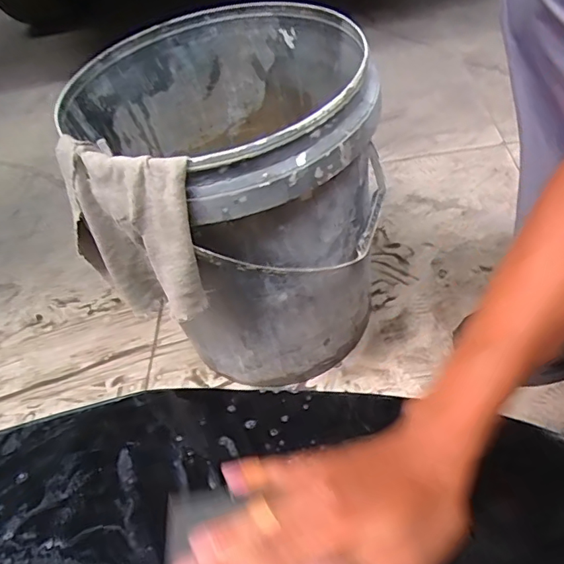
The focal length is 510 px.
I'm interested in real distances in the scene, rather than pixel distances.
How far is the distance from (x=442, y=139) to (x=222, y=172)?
2.277 ft

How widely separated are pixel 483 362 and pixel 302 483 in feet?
0.444

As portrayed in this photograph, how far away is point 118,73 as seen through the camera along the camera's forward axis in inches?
23.50

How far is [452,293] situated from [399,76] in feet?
1.985

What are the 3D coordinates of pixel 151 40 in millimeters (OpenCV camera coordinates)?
(-151, -279, 606)

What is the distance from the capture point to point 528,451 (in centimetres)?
36.2

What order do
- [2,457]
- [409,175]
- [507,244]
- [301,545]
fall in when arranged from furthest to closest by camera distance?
[409,175] > [507,244] > [2,457] > [301,545]

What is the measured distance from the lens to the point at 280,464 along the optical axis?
33.6cm

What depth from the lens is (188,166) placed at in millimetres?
400

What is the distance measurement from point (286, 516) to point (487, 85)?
104.9 centimetres

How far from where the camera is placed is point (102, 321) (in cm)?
81.6

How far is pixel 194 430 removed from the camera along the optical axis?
393 millimetres

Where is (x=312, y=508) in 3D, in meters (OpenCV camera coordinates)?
(0.018, 0.135, 0.303)

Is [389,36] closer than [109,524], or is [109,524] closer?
[109,524]

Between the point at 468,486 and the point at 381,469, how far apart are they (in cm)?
5.0

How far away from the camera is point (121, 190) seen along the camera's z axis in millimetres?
421

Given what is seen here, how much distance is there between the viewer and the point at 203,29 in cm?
62.2

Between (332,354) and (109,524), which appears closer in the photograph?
(109,524)

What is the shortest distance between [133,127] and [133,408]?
0.362 m

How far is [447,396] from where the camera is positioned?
1.056 ft

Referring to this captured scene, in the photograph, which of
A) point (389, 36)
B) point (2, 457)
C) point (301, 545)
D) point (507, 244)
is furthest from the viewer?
point (389, 36)

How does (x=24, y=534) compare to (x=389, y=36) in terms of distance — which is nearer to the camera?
(x=24, y=534)

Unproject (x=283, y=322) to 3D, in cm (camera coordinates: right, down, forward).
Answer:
(0.3, 4.6, 56.9)
